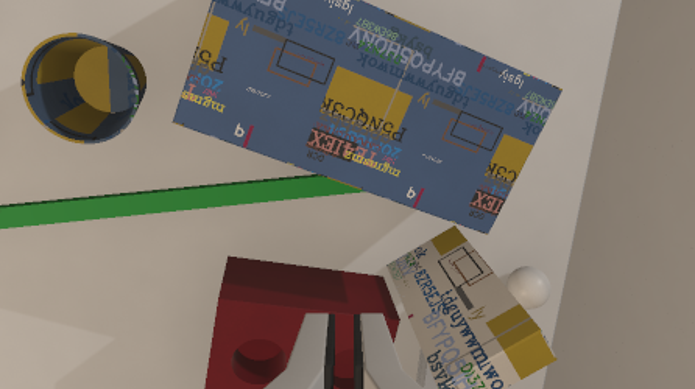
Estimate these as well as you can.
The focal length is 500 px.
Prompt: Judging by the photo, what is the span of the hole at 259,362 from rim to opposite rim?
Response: ~1.2 in

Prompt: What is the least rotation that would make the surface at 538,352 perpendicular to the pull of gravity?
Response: ~0 degrees

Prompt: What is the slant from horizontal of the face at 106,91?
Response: ~0 degrees

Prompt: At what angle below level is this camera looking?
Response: ~69 degrees

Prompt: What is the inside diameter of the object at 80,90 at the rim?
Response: ~1.9 in

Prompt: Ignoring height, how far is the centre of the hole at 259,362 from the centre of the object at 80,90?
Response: ~6.5 in

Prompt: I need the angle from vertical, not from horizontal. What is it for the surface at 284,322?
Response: ~90 degrees

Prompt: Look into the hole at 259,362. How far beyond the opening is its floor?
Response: ~0.8 in

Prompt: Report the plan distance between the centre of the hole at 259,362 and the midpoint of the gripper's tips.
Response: ~4.0 in

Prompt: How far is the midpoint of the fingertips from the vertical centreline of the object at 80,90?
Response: ~4.6 in

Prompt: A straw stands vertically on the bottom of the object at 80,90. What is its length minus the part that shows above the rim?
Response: ~1.5 in

